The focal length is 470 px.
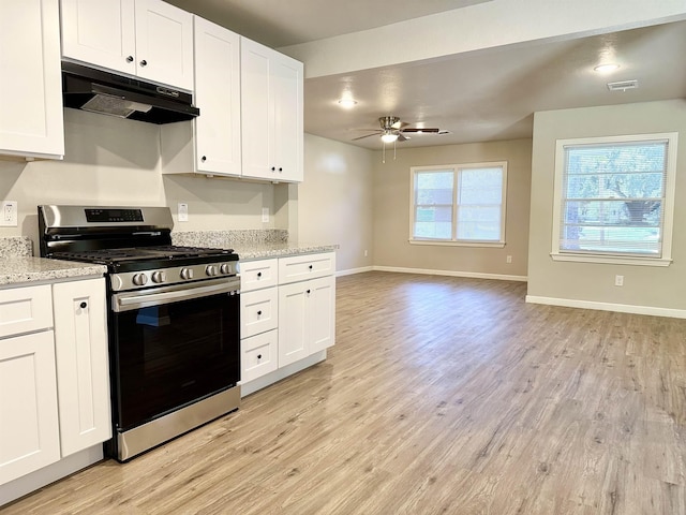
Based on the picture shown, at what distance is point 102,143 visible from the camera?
2590 mm

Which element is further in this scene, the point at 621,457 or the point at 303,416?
the point at 303,416

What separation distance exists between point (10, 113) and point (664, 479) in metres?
3.20

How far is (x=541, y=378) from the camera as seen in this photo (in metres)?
3.31

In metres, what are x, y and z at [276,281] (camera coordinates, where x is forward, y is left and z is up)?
(2.96, 0.43, -0.15)

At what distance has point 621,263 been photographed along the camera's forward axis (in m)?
5.59

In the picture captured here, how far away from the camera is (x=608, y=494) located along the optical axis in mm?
1934

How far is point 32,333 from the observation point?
5.83 feet

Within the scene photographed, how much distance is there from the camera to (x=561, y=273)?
19.5ft

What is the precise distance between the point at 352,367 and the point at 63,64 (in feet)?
8.37

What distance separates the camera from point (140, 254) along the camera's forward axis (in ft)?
7.43

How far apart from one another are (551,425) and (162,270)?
7.26 ft

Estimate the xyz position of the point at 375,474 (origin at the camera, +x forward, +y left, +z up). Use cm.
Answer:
(205, -14, -96)

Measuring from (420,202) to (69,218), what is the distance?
726cm

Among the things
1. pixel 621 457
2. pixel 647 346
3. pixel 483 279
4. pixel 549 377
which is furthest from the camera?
pixel 483 279

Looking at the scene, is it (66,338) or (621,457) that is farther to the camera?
(621,457)

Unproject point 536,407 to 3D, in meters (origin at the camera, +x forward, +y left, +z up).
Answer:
(2.81, -1.17, -0.90)

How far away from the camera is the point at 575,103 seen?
5.41 m

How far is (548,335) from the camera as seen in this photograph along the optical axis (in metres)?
4.50

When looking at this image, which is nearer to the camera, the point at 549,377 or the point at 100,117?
the point at 100,117

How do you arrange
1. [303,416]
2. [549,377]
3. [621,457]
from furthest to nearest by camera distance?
[549,377], [303,416], [621,457]

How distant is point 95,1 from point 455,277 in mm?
7270

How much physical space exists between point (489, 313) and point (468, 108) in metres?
2.48
